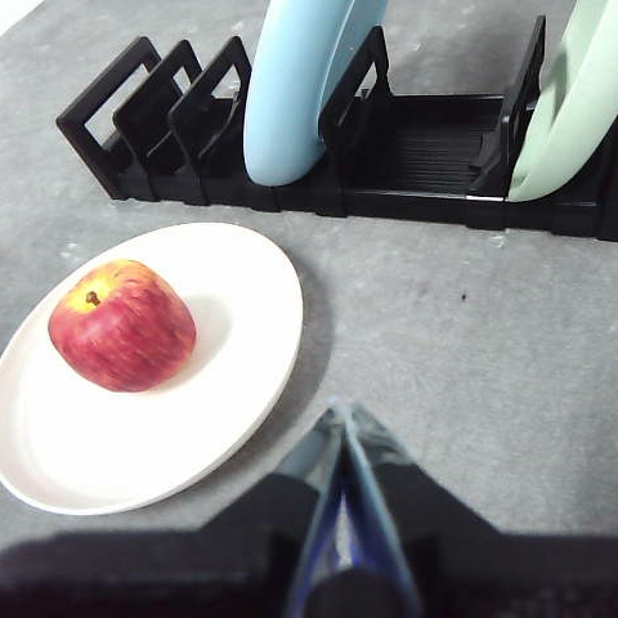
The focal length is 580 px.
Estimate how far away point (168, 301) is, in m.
0.33
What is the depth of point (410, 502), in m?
0.09
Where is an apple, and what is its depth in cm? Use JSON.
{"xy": [121, 327], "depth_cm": 30.6}
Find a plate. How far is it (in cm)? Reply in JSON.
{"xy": [75, 447], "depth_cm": 33.6}
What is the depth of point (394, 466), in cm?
9.8
